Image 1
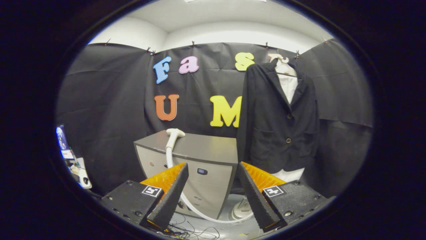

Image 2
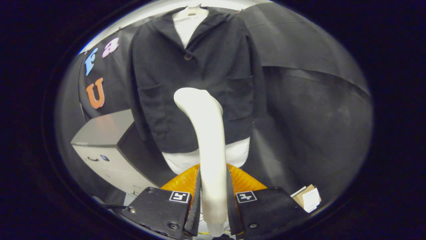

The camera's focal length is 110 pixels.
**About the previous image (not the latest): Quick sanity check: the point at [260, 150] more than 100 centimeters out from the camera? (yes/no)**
no

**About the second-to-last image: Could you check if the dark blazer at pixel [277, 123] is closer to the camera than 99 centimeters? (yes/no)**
yes

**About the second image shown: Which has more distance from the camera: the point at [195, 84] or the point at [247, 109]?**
point at [247, 109]

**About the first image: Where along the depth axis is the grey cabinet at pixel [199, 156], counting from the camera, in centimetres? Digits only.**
40.9

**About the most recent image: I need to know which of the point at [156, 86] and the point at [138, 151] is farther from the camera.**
point at [138, 151]

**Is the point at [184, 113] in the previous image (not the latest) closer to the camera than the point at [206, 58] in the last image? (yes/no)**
no

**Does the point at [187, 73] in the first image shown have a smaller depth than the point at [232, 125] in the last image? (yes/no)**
no

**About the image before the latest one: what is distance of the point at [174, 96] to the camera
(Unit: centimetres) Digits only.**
103.9

